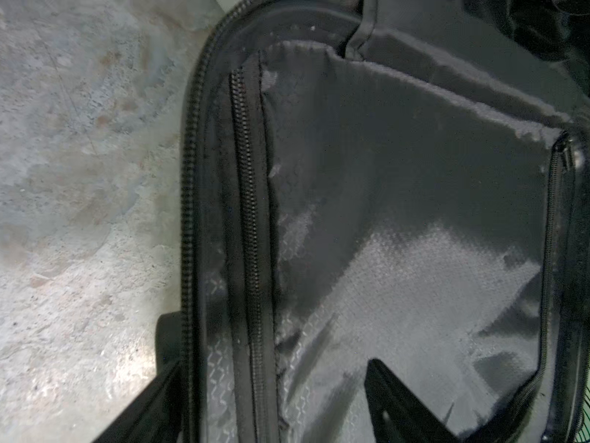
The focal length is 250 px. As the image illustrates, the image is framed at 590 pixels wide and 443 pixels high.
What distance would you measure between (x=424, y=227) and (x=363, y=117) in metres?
0.071

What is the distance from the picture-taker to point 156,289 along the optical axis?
15.7 centimetres

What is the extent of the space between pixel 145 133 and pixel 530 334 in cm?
33.4

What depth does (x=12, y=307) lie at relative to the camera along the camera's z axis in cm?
12.0

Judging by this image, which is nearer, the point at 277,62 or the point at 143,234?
the point at 277,62

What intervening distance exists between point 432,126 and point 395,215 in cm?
5.4

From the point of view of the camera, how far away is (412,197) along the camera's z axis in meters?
0.145

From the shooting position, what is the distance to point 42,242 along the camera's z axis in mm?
124

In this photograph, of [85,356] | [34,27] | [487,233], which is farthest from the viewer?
[487,233]

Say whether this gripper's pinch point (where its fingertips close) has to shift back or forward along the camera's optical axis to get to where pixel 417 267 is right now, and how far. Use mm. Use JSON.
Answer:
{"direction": "forward", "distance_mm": 59}

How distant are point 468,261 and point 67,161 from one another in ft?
0.833

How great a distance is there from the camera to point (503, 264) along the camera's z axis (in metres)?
0.199

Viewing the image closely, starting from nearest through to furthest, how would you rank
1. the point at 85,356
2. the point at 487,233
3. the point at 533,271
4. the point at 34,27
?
the point at 34,27 → the point at 85,356 → the point at 487,233 → the point at 533,271

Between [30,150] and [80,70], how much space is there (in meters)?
0.048

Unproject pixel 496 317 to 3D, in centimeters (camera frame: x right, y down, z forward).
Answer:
(15.6, 7.0, 20.4)

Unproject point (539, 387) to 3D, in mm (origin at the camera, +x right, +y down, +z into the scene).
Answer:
(219, 140, 238)

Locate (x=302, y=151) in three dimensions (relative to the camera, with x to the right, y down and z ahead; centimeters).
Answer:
(0.3, -3.3, 12.5)

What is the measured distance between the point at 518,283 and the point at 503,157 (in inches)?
3.84

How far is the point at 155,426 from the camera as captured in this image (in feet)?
0.207

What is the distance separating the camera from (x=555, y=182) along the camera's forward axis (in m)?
0.217

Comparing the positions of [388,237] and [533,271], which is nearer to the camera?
[388,237]

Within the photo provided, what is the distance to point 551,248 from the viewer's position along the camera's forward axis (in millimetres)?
223

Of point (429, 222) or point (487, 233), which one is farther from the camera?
point (487, 233)

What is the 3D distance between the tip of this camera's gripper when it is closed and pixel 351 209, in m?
0.076

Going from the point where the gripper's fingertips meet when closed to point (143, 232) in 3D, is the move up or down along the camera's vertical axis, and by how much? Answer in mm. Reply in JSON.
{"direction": "up", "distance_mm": 45}

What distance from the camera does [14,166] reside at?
116mm

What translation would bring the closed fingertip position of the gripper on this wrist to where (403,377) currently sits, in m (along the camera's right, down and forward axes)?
(0.078, 0.045, 0.074)
